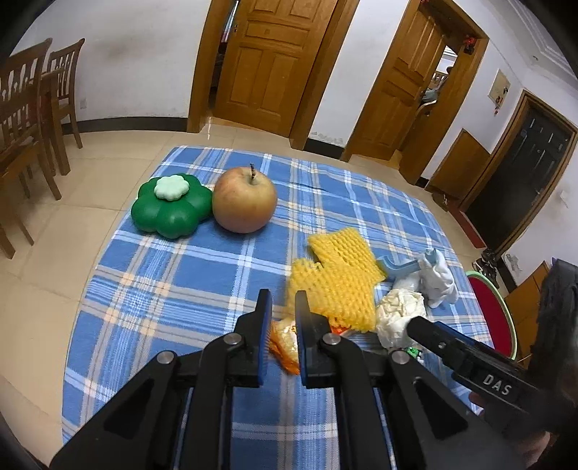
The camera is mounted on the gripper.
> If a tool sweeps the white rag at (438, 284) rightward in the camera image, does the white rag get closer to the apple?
no
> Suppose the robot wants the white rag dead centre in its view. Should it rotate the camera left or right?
right
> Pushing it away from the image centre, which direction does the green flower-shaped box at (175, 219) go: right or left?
left
